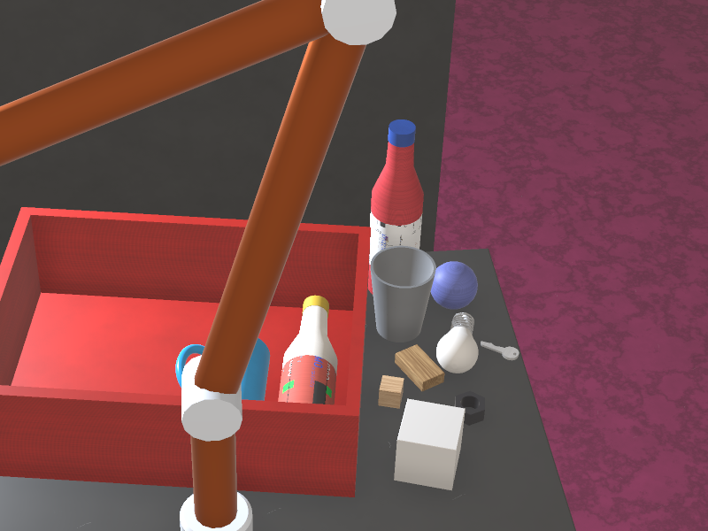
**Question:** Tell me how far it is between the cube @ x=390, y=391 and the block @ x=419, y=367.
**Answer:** About 0.2 ft.

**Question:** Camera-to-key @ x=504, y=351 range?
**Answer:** About 5.6 ft.

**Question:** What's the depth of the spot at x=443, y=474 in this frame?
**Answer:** About 5.0 ft.

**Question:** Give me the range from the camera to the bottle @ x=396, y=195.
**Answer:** About 5.5 ft.

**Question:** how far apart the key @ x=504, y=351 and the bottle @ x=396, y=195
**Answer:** About 0.7 ft.

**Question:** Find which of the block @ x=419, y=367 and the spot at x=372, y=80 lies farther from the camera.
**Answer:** The spot at x=372, y=80.

